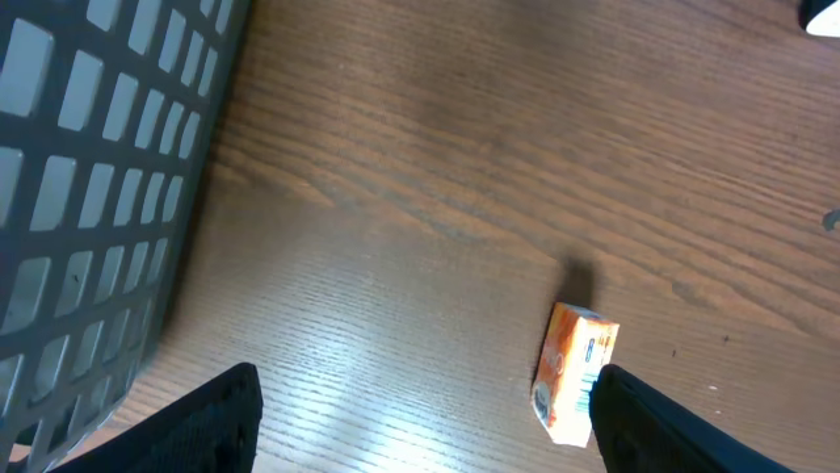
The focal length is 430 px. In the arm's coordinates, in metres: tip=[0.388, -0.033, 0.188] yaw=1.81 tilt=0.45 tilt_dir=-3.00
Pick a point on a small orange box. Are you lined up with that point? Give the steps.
Small orange box: pixel (575, 372)
Going straight down, the gripper lands at: (407, 284)
Offset right in the image ~ 0.096 m
Offset up in the image ~ -0.044 m
Image right, in the arm's axes = (cos(yaw), sin(yaw)) = (cos(1.81), sin(1.81)) = (-0.237, 0.972)
Image up, in the arm's axes = (-sin(yaw), cos(yaw)) = (-0.972, -0.237)
Move = offset right * image right + offset up * image up = 0.096 * (-0.237, 0.972) + (-0.044) * (-0.972, -0.237) = (0.020, 0.104) m
Goal = tip + move = (0.388, -0.033) + (0.020, 0.104) = (0.408, 0.071) m
Length of the move = sqrt(0.020**2 + 0.104**2) = 0.106 m
Lined up (within 0.02 m)? 0.106 >= 0.02, so no
